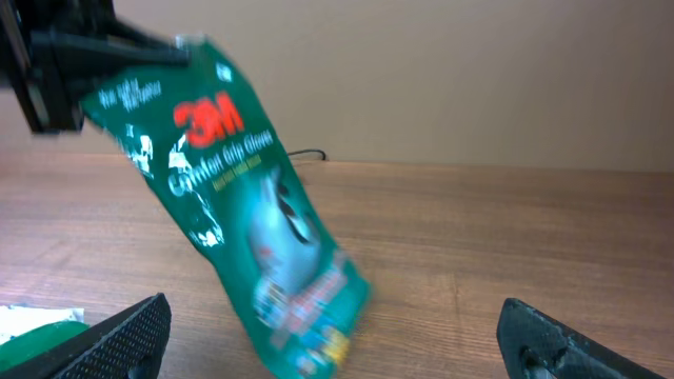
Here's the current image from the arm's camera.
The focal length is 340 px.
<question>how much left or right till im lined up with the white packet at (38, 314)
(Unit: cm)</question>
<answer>28.5 cm left, roughly.</answer>
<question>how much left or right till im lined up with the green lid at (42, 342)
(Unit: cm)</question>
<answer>17.1 cm left, roughly.</answer>
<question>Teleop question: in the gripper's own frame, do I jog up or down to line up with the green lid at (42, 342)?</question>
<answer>It's down.</answer>
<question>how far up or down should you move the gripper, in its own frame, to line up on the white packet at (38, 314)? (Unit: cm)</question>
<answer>It's 17.4 cm down.</answer>
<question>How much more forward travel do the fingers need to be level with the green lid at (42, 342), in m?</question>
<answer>Approximately 0.070 m.</answer>
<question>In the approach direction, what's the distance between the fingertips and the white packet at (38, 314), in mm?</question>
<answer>172 mm ahead.</answer>
